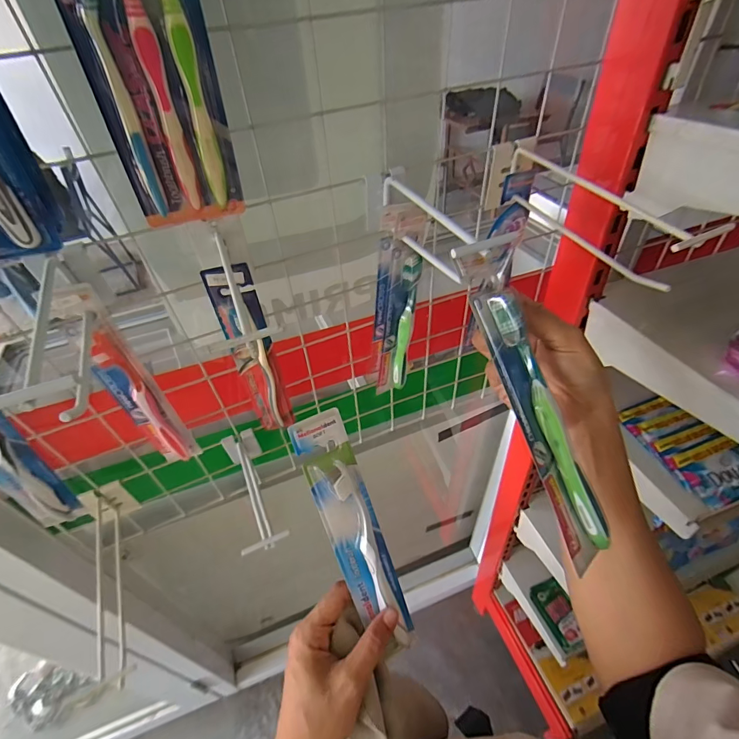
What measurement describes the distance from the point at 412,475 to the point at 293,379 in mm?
1092

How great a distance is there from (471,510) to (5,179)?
1299 millimetres

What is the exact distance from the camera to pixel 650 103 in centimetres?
35.6

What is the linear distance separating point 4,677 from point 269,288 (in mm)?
1742

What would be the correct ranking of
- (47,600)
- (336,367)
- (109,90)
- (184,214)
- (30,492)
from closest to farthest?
(109,90)
(184,214)
(30,492)
(336,367)
(47,600)

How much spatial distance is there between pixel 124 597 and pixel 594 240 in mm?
937

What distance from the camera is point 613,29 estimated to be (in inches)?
14.13

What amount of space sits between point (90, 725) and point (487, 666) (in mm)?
1184

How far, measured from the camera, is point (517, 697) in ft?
3.773

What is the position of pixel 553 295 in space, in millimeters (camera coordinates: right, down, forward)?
(241, -97, 529)

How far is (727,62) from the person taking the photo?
0.390 metres

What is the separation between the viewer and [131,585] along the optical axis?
2.511 ft

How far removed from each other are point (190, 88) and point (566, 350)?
0.295 metres

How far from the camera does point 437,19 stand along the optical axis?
13.16 inches

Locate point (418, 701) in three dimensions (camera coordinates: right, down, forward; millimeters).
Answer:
(50, 334, 406)

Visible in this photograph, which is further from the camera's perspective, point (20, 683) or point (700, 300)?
point (20, 683)

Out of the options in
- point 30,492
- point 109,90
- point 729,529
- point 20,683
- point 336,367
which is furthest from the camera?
point 20,683

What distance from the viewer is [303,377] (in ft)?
1.658

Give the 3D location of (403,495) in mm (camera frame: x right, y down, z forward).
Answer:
(128, 471, 1502)

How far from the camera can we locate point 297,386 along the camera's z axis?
0.512 metres

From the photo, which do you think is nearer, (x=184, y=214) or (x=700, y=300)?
(x=184, y=214)

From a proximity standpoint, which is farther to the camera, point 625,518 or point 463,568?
point 463,568

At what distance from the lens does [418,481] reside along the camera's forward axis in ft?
4.838
